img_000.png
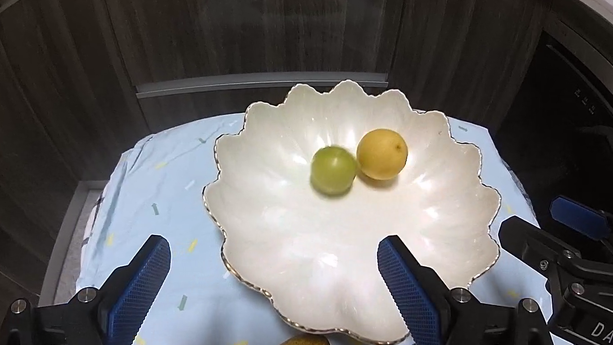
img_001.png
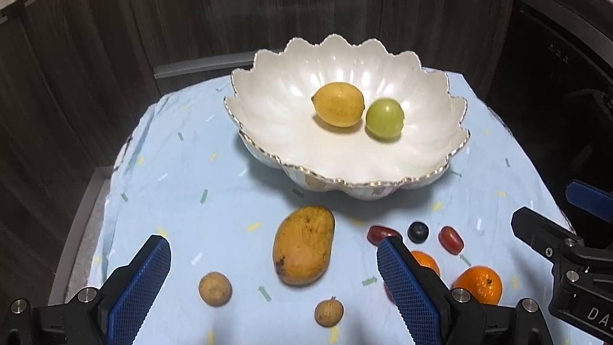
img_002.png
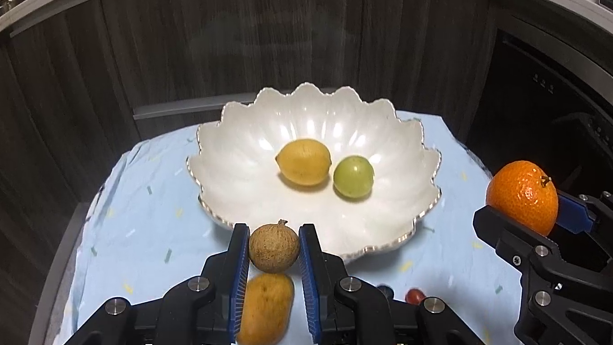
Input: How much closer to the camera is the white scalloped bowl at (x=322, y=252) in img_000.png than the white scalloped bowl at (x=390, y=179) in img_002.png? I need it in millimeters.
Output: 77 millimetres
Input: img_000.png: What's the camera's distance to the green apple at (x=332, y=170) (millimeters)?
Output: 271 millimetres
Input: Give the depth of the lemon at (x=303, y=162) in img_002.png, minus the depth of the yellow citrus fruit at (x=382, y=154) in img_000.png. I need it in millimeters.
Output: 44 millimetres
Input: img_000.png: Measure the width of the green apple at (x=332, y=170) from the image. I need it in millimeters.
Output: 48 millimetres
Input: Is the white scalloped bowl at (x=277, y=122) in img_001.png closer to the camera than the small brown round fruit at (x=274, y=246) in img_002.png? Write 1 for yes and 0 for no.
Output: 0
